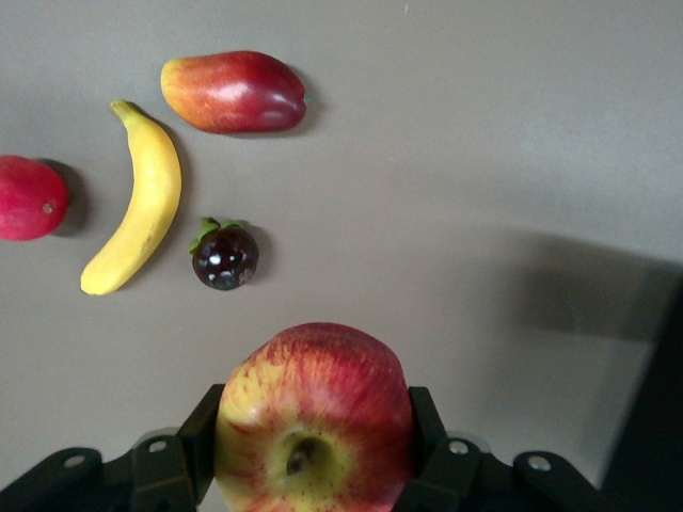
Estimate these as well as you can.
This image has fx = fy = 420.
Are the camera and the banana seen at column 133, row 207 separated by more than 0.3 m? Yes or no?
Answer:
yes
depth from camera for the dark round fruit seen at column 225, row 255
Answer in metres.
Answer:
about 0.363 m
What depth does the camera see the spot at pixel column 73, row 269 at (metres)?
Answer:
about 0.431 m
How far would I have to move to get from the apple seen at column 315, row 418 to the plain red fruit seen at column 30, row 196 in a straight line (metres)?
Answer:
about 0.363 m
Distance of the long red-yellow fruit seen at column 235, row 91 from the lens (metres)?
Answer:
about 0.316 m
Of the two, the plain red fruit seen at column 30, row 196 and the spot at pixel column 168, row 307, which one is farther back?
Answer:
the spot at pixel column 168, row 307
